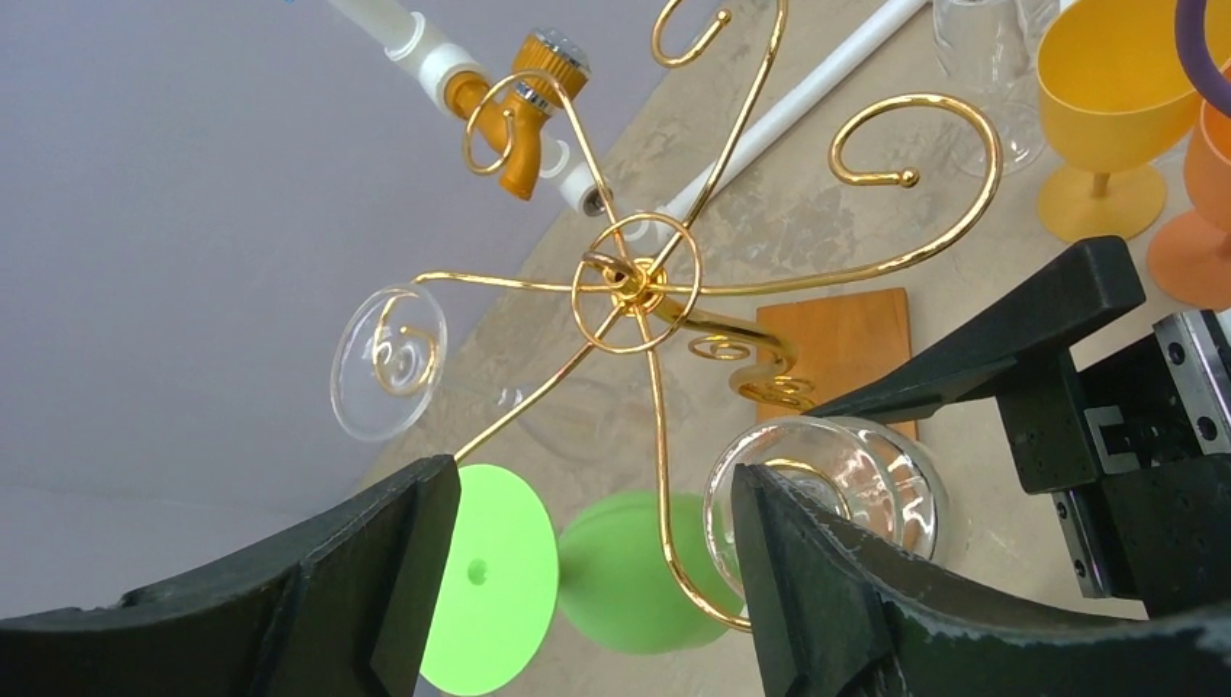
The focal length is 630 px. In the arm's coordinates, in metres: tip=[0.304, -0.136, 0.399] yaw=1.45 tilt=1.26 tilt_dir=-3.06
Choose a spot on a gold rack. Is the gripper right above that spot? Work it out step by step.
Gold rack: pixel (639, 289)
Spot straight below the gripper: (885, 544)
Offset right in the picture ≈ -0.023 m
Offset up in the picture ≈ 0.077 m
Picture right, in the arm's axes = (cos(yaw), sin(yaw)) = (cos(1.45), sin(1.45)) = (0.121, 0.993)
Picture up, in the arm's axes = (-sin(yaw), cos(yaw)) = (-0.993, 0.121)
Move = offset right * picture right + offset up * picture up = -0.023 * (0.121, 0.993) + 0.077 * (-0.993, 0.121) = (-0.079, -0.014) m
Target = tip + move = (0.304, -0.136) + (-0.079, -0.014) = (0.225, -0.150) m
Distance to move = sqrt((-0.079)^2 + (-0.014)^2) = 0.080 m
Lined up (within 0.02 m)? 0.080 >= 0.02, so no
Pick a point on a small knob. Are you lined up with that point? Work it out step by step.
Small knob: pixel (549, 51)
Spot straight below the gripper: (885, 544)
Offset right in the picture ≈ -0.078 m
Offset up in the picture ≈ 0.227 m
Picture right, in the arm's axes = (cos(yaw), sin(yaw)) = (cos(1.45), sin(1.45)) = (0.121, 0.993)
Picture up, in the arm's axes = (-sin(yaw), cos(yaw)) = (-0.993, 0.121)
Move = offset right * picture right + offset up * picture up = -0.078 * (0.121, 0.993) + 0.227 * (-0.993, 0.121) = (-0.235, -0.050) m
Target = tip + move = (0.304, -0.136) + (-0.235, -0.050) = (0.069, -0.186) m
Distance to move = sqrt((-0.235)^2 + (-0.050)^2) = 0.240 m
Lined up (within 0.02 m)? 0.240 >= 0.02, so no
